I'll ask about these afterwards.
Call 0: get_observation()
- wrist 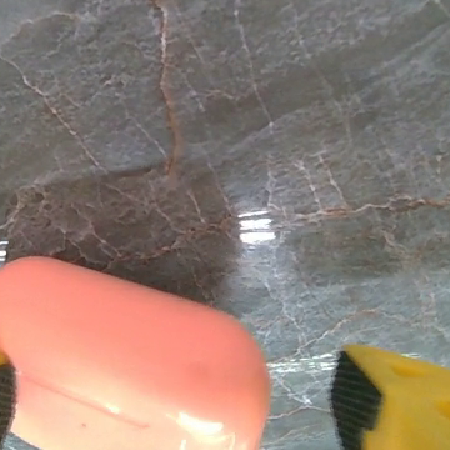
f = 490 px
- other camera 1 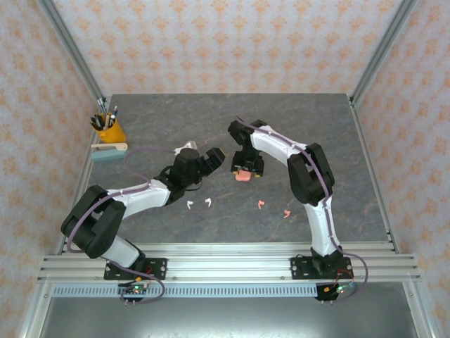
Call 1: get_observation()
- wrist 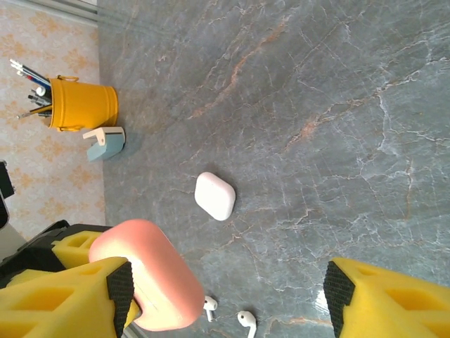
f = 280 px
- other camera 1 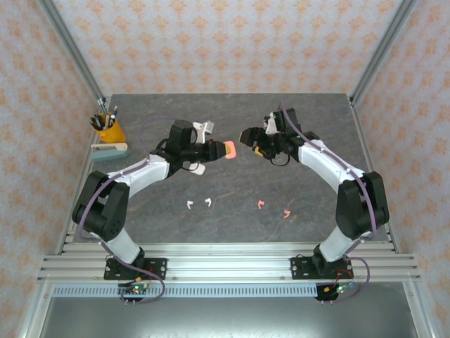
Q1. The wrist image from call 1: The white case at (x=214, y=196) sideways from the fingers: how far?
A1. 1.5 centimetres left

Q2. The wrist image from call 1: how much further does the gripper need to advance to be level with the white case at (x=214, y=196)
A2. 19.7 centimetres

